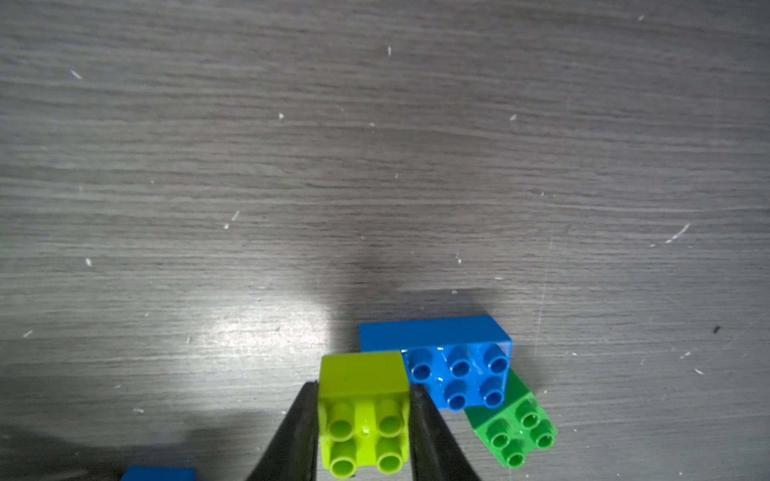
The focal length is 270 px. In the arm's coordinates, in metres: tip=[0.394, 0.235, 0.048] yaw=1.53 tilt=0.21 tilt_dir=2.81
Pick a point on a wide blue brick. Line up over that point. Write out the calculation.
Wide blue brick: pixel (432, 334)
Where the gripper would land: (374, 396)
Gap right in the picture ≈ 0.027 m
Gap up in the picture ≈ 0.009 m
Picture right, in the arm's axes = (cos(yaw), sin(yaw)) = (cos(1.53), sin(1.53)) = (0.041, 0.999)
Picture up, in the arm's axes = (-sin(yaw), cos(yaw)) = (-0.999, 0.041)
Move = gap right × picture right + gap up × picture up = 0.027 × (0.041, 0.999) + 0.009 × (-0.999, 0.041) = (-0.008, 0.027) m
Target = tip + move = (0.394, 0.235) + (-0.008, 0.027) = (0.386, 0.262) m
Length of the move = √((-0.008)² + 0.027²) = 0.028 m
Lined up before moving (within 0.02 m)? 0.028 ≥ 0.02, so no
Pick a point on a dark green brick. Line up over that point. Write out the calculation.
Dark green brick: pixel (516, 433)
Where the gripper would land: (374, 396)
Gap right in the picture ≈ 0.069 m
Gap up in the picture ≈ -0.039 m
Picture right, in the arm's axes = (cos(yaw), sin(yaw)) = (cos(1.53), sin(1.53)) = (0.041, 0.999)
Picture up, in the arm's axes = (-sin(yaw), cos(yaw)) = (-0.999, 0.041)
Move = gap right × picture right + gap up × picture up = 0.069 × (0.041, 0.999) + (-0.039) × (-0.999, 0.041) = (0.042, 0.067) m
Target = tip + move = (0.394, 0.235) + (0.042, 0.067) = (0.436, 0.302) m
Length of the move = √(0.042² + 0.067²) = 0.079 m
Lined up before moving (within 0.02 m)? 0.079 ≥ 0.02, so no
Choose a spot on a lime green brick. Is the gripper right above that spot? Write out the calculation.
Lime green brick: pixel (365, 433)
Where the gripper would land: (374, 396)
Gap right in the picture ≈ -0.004 m
Gap up in the picture ≈ -0.005 m
Picture right, in the arm's axes = (cos(yaw), sin(yaw)) = (cos(1.53), sin(1.53)) = (0.041, 0.999)
Picture up, in the arm's axes = (-sin(yaw), cos(yaw)) = (-0.999, 0.041)
Move = gap right × picture right + gap up × picture up = -0.004 × (0.041, 0.999) + (-0.005) × (-0.999, 0.041) = (0.005, -0.004) m
Target = tip + move = (0.394, 0.235) + (0.005, -0.004) = (0.399, 0.231) m
Length of the move = √(0.005² + (-0.004)²) = 0.006 m
Lined up (within 0.02 m)? 0.006 < 0.02, so yes
